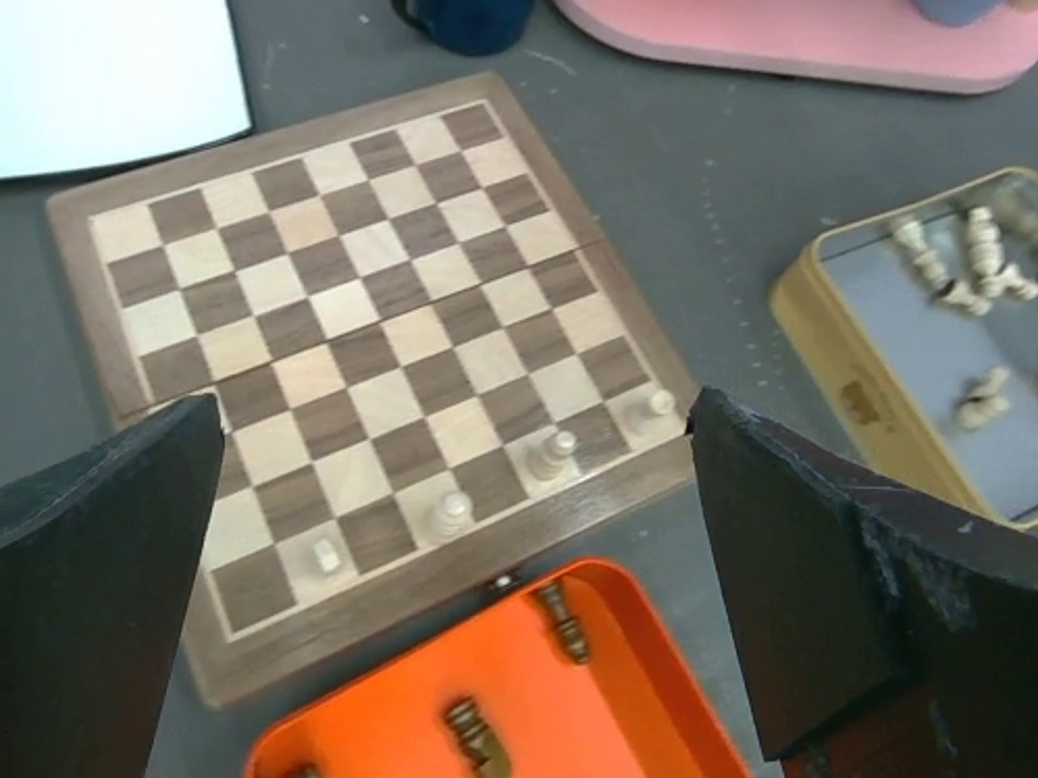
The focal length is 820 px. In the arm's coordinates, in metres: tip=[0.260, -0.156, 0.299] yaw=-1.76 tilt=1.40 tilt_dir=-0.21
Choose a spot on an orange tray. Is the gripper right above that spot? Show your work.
Orange tray: pixel (618, 729)
Going straight down, the gripper lands at: (390, 634)
Gap right in the picture ≈ 0.111 m
Gap up in the picture ≈ -0.038 m
Picture right, in the arm's axes = (cos(yaw), sin(yaw)) = (cos(-1.76), sin(-1.76)) = (-0.188, -0.982)
Picture up, in the arm's axes = (-sin(yaw), cos(yaw)) = (0.982, -0.188)
Move = gap right × picture right + gap up × picture up = 0.111 × (-0.188, -0.982) + (-0.038) × (0.982, -0.188) = (-0.058, -0.102) m
Goal = tip + move = (0.260, -0.156) + (-0.058, -0.102) = (0.202, -0.258) m
Length of the move = √((-0.058)² + (-0.102)²) = 0.117 m
Lined up (within 0.02 m)? 0.117 ≥ 0.02, so no
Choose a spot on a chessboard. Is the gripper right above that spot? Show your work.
Chessboard: pixel (402, 306)
Going straight down, the gripper lands at: (390, 634)
Gap right in the picture ≈ -0.001 m
Gap up in the picture ≈ 0.167 m
Picture right, in the arm's axes = (cos(yaw), sin(yaw)) = (cos(-1.76), sin(-1.76)) = (-0.188, -0.982)
Picture up, in the arm's axes = (-sin(yaw), cos(yaw)) = (0.982, -0.188)
Move = gap right × picture right + gap up × picture up = -0.001 × (-0.188, -0.982) + 0.167 × (0.982, -0.188) = (0.164, -0.030) m
Goal = tip + move = (0.260, -0.156) + (0.164, -0.030) = (0.424, -0.186) m
Length of the move = √(0.164² + (-0.030)²) = 0.167 m
Lined up (within 0.02 m)? 0.167 ≥ 0.02, so no
